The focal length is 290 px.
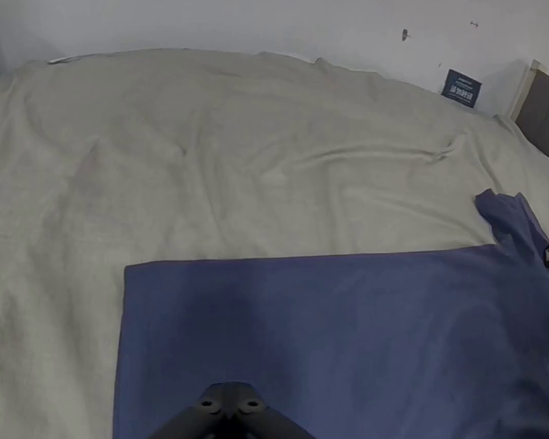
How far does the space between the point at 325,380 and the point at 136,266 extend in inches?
6.51

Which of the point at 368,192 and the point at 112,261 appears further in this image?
the point at 368,192

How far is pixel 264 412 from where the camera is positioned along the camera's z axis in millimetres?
76

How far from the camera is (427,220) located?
0.33 m

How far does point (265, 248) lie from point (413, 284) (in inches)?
5.46

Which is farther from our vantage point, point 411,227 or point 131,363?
point 411,227

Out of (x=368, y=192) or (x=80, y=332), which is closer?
(x=80, y=332)

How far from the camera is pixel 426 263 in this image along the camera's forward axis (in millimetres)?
267

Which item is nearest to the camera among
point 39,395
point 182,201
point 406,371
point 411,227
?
point 39,395

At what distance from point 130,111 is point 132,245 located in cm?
28.7

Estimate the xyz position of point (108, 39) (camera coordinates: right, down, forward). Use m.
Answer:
(-0.545, -0.660, 0.799)

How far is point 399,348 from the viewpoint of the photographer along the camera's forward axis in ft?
0.66

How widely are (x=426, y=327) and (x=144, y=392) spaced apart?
0.23 meters

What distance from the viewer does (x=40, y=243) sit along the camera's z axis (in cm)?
20.5

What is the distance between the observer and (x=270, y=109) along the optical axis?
0.47 m

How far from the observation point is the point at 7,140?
32.3 cm

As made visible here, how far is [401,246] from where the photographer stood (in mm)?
292

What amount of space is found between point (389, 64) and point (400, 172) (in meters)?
0.77

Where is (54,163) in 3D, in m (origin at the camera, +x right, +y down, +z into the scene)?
(-0.264, -0.078, 0.287)

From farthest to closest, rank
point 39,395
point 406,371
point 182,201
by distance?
1. point 182,201
2. point 406,371
3. point 39,395

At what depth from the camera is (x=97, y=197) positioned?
0.26 metres

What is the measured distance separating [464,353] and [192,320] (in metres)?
0.24

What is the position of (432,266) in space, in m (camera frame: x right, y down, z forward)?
(0.158, 0.042, 0.266)
